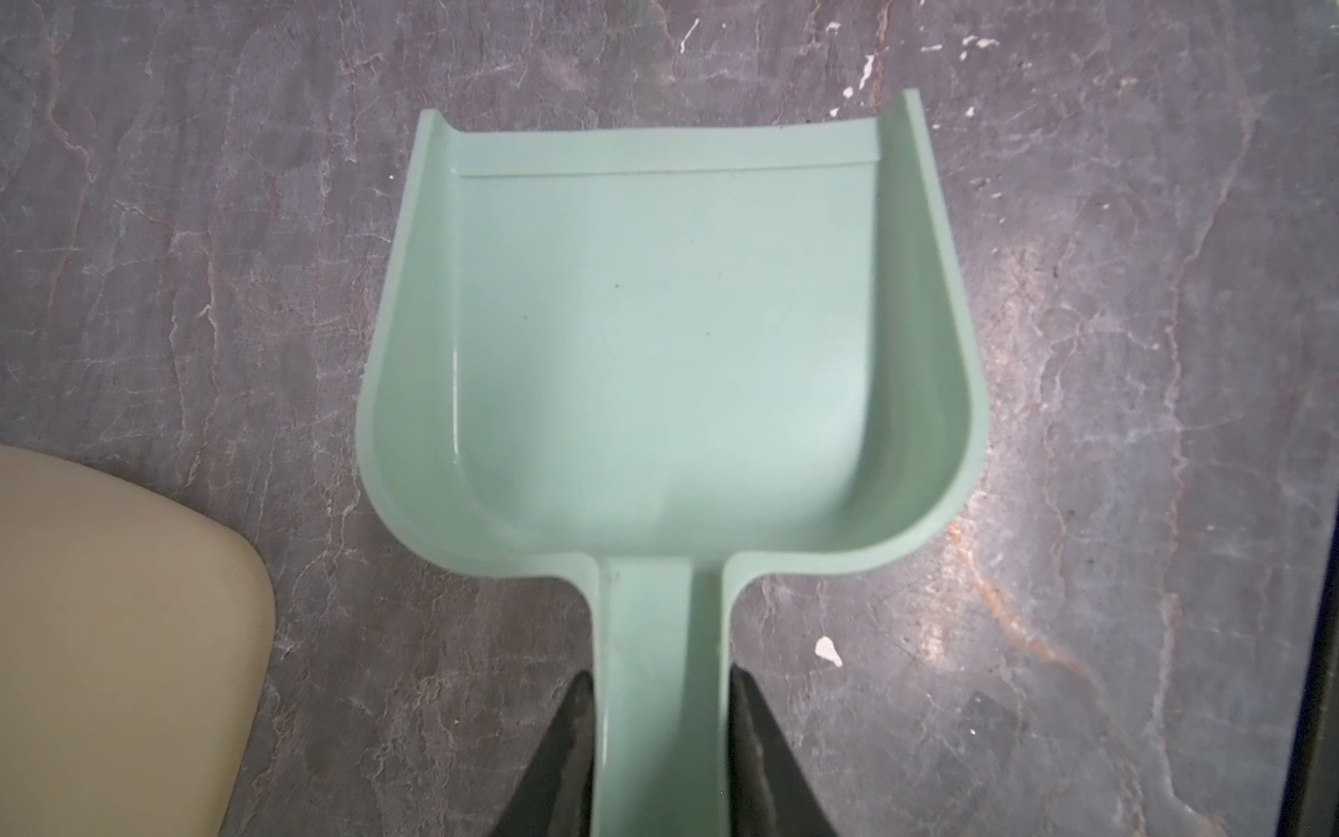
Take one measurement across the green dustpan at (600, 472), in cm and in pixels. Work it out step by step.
Physical size ≈ 12.9 cm
Opposite edges: (363, 482), (984, 456)
Apparent size = sqrt((984 - 363)^2 + (482 - 456)^2) = 622 px
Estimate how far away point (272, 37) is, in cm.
23.0
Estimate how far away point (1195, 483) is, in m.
0.15
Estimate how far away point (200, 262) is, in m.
0.22
